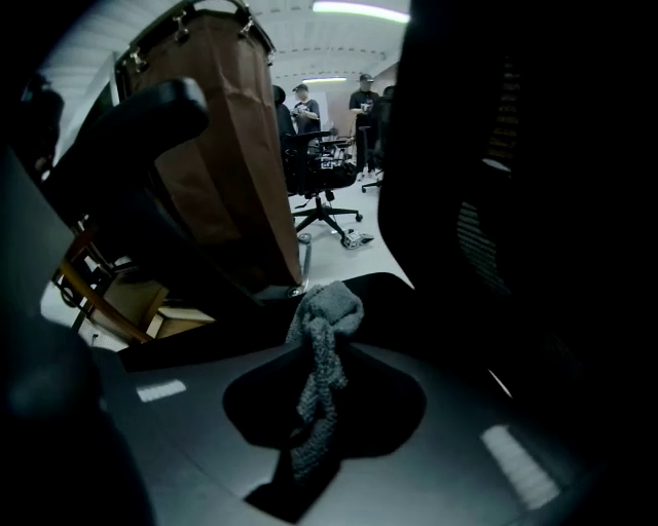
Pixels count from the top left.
In this picture, how far from the camera is the grey knitted cloth? Answer in cm. Use a full sentence.
=> In this image, the depth of the grey knitted cloth is roughly 9.0 centimeters.
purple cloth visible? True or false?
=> False
